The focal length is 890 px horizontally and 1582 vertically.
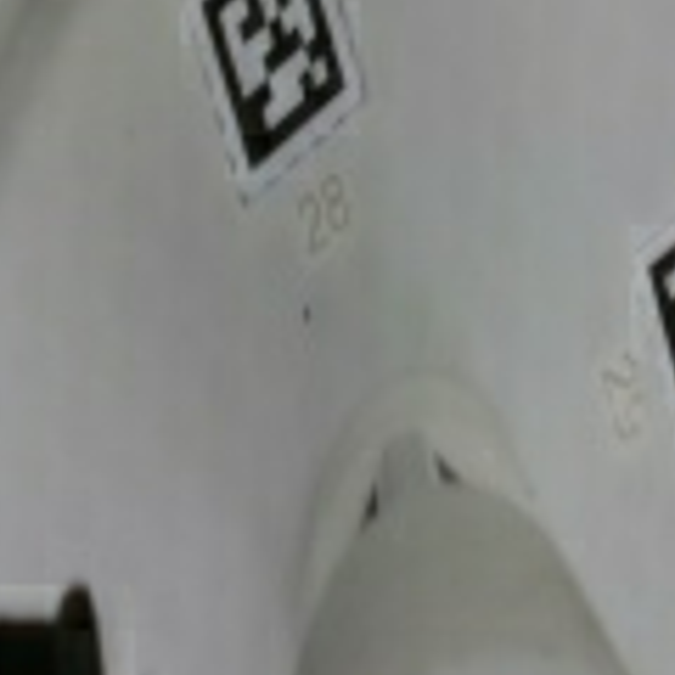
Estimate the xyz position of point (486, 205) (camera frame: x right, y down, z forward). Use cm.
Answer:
(2.8, -1.4, 16.5)

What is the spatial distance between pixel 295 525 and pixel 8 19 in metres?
0.072

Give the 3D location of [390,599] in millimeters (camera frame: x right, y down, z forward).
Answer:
(5, 15, 91)

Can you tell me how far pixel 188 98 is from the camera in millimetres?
165

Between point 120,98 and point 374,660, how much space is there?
102mm

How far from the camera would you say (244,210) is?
166mm

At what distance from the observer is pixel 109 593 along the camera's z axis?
172 millimetres

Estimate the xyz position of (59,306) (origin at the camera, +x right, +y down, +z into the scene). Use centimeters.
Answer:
(-5.1, -0.3, 16.9)

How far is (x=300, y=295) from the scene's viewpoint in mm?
167

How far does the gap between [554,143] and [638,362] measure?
0.029 m

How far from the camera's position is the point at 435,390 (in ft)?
0.541

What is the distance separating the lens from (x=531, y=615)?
8.1 centimetres

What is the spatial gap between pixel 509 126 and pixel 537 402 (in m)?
0.030

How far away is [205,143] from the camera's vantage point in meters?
0.166

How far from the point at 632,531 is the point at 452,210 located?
49 millimetres

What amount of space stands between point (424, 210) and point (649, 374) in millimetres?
46

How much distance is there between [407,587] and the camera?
0.091 meters

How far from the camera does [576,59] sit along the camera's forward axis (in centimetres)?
16.2
